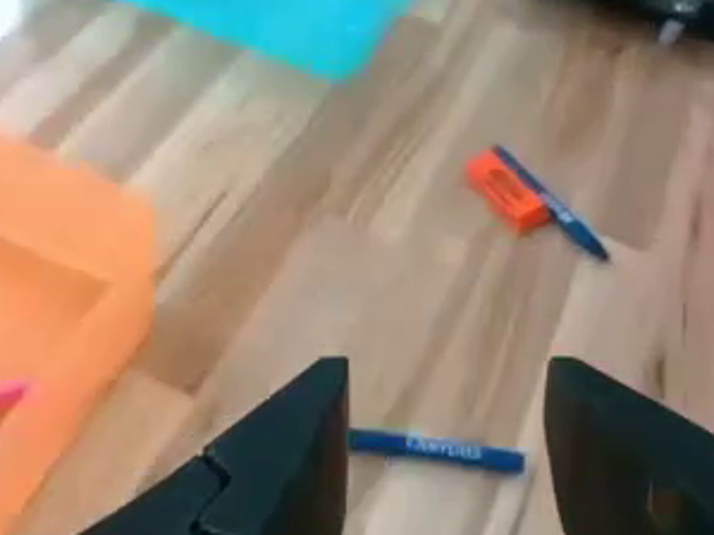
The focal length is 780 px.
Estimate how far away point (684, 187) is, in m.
0.45
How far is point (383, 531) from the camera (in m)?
0.31
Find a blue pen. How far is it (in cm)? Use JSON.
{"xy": [571, 223], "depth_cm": 41.1}
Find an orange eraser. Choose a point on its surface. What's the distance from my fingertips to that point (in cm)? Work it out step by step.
Where the fingertips would meet: at (461, 398), depth ≈ 11.0 cm
Orange eraser: at (509, 194), depth ≈ 41.7 cm
Forward = object depth - fingertip depth = 41.7 - 11.0 = 30.7 cm
Right of the fingertips ≈ 5.4 cm
Down from the fingertips ≈ -5.6 cm
Distance = √(forward² + right² + down²) = √(30.7² + 5.4² + (-5.6)²) = 31.7 cm
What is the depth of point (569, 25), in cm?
52.1
